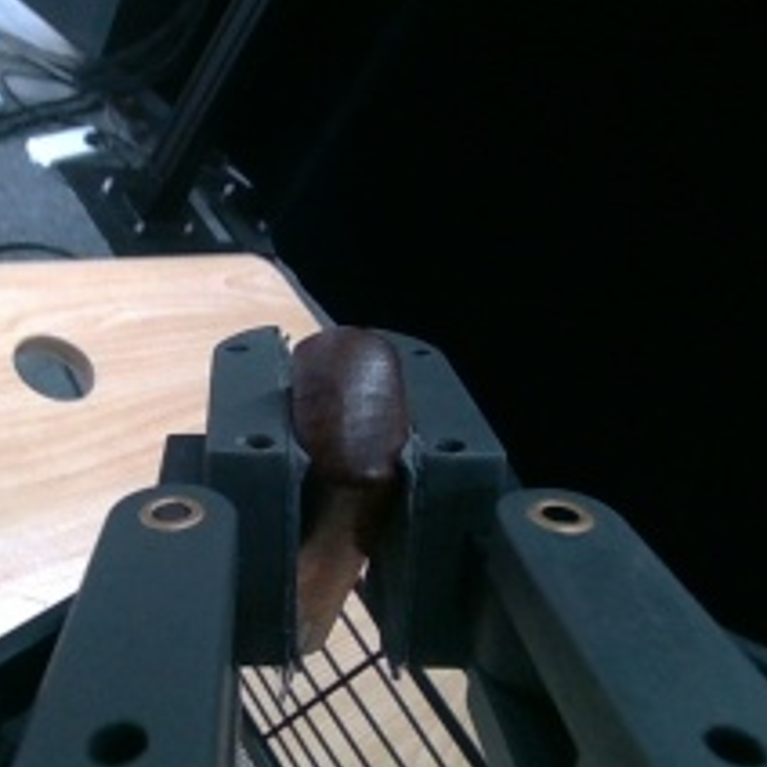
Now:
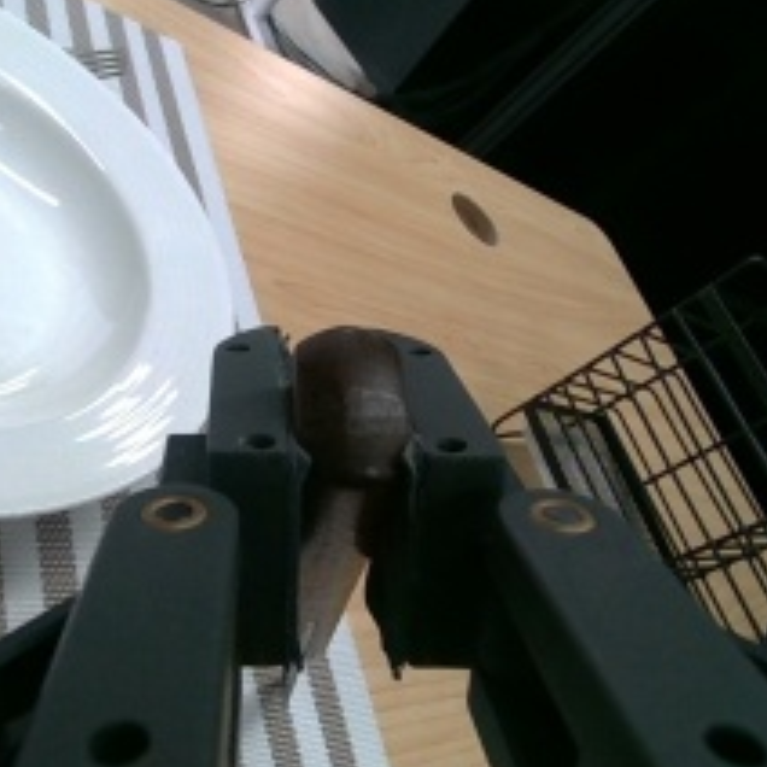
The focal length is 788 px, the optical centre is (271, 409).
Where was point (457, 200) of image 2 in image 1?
[26, 350]
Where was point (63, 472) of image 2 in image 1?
out of view
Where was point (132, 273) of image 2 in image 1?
out of view
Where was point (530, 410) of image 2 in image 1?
hidden
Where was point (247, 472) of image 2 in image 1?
on the gripper
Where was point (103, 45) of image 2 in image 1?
out of view
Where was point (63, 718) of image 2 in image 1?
on the gripper
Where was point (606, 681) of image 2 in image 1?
on the gripper
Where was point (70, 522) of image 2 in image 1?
out of view
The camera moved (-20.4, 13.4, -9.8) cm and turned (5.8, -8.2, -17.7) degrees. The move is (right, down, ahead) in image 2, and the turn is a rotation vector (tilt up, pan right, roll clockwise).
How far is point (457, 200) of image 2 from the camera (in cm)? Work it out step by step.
Match in image 1: (26, 350)
Lens distortion: small
Corrected for the turn = (26, 350) rotated by (-5.8, 8.2, 17.7) degrees = (161, 377)
Parallax in x = 161 - 457 = -296 px
Pixels from centre = 161 - 271 = -110 px
Depth = (focal length * move right - pixels from centre * move ahead) / parallax = (788 * (-20.4) - (-110) * (-9.8)) / (-296) = (-16075.2 - 1078) / (-296) = -17153.2 / (-296) = 58.0 cm
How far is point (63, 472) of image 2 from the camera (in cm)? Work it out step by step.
Match in image 1: out of view, so can't triangulate
Depth by eye: about 20.9 cm
